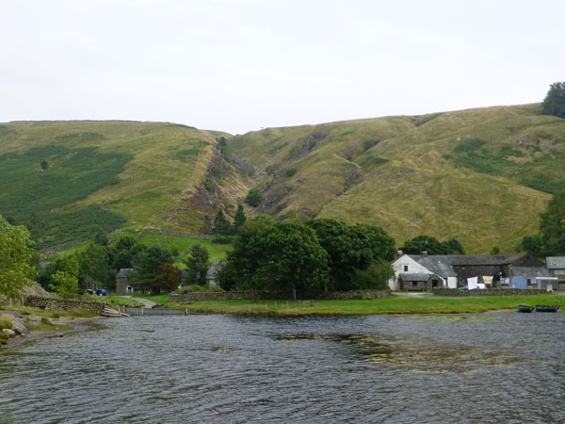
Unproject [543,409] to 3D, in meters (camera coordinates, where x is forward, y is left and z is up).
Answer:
(26.36, -12.95, -9.83)

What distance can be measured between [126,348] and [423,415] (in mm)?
31763

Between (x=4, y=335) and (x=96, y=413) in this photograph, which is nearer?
(x=96, y=413)

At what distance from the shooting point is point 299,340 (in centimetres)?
5321

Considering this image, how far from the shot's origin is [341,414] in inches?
1000

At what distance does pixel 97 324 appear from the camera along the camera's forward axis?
74.3m

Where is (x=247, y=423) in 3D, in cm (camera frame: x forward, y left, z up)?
(2373, 164, -978)

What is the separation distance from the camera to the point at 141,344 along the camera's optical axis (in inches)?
2016

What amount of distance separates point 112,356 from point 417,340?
1137 inches

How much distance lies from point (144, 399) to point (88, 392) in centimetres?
403

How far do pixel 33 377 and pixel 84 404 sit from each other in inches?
337

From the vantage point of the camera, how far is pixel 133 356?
42912mm

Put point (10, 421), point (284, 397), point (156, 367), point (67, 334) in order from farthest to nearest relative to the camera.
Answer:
1. point (67, 334)
2. point (156, 367)
3. point (284, 397)
4. point (10, 421)

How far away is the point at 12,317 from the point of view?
61142 millimetres

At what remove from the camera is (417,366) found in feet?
123

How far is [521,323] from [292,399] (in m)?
50.0

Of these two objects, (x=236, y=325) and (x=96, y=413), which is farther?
(x=236, y=325)

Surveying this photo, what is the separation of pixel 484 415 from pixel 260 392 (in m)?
11.9

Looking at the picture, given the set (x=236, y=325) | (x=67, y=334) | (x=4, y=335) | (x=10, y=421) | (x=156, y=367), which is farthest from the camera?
(x=236, y=325)

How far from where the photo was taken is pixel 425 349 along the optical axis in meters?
45.9

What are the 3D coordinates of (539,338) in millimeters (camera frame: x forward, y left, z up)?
(52870, -25396, -12637)

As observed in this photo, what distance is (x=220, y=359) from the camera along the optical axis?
41397 mm

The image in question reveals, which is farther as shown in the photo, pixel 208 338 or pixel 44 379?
pixel 208 338
